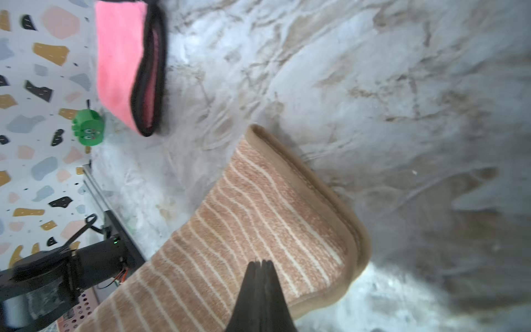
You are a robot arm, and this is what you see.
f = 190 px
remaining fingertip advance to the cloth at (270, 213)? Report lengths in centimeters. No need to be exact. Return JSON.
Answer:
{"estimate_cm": 4}
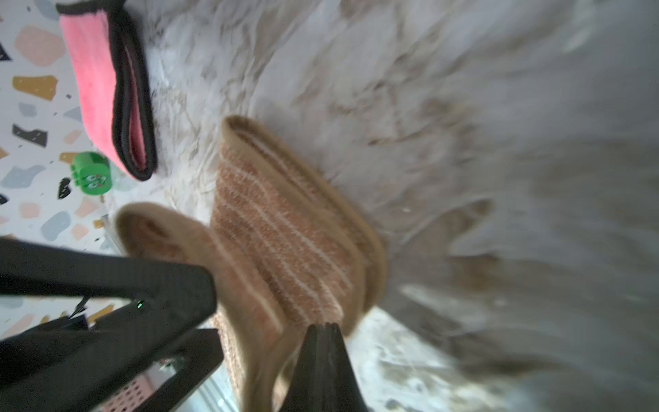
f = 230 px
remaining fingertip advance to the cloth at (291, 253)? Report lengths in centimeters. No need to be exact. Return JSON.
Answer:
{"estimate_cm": 2}
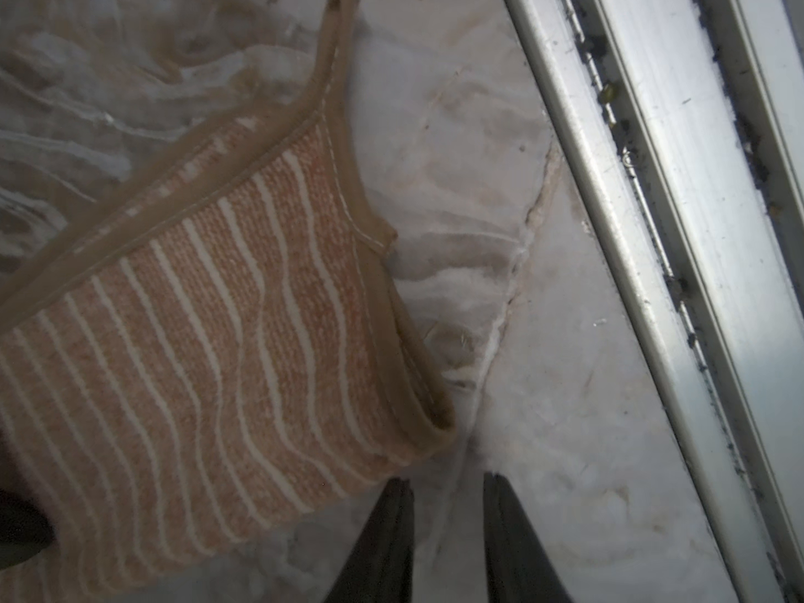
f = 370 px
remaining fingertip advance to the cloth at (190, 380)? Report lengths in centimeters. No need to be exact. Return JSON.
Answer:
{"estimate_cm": 4}
